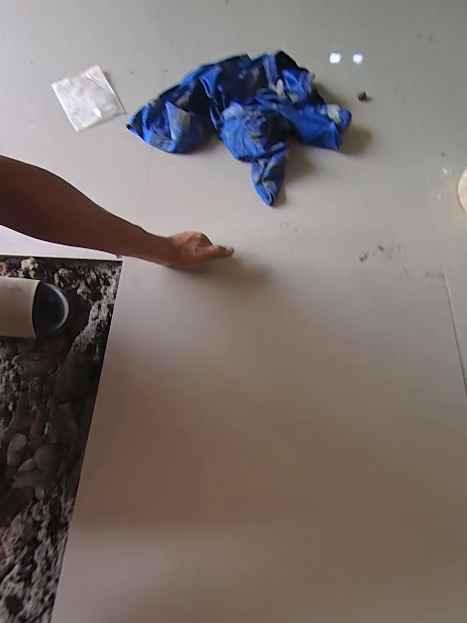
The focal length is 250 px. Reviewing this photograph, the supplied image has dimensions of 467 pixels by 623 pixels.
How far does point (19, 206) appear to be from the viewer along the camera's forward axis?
11.01 inches

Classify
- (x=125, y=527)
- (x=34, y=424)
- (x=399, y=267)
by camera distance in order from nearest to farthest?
(x=125, y=527)
(x=34, y=424)
(x=399, y=267)

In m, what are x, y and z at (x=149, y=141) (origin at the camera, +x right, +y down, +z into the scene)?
(-0.187, -0.379, 0.565)

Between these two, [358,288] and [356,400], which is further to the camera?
[356,400]

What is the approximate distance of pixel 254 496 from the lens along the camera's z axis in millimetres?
425

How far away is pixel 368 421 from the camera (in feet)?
1.767

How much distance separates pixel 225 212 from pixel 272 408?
1.445ft

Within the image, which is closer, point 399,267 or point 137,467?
point 137,467

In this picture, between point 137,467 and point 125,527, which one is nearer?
point 125,527

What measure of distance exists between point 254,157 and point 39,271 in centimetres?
49.4

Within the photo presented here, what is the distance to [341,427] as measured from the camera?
0.534 metres

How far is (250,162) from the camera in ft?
1.813

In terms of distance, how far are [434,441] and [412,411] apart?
0.064m

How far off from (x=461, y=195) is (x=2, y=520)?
1.026 metres

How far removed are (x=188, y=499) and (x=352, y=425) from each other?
14.06 inches

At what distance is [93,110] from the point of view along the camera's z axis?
1.901 ft

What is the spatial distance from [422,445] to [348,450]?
14.3cm

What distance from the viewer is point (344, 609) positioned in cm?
36.7

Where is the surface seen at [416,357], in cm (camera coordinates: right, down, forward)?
(36.9, 9.3, 51.2)

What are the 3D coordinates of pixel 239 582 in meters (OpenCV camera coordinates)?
(0.008, 0.380, 0.356)

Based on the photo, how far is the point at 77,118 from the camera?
580 mm

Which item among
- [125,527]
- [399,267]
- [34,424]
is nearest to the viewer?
[125,527]

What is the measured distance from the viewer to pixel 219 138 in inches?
22.33
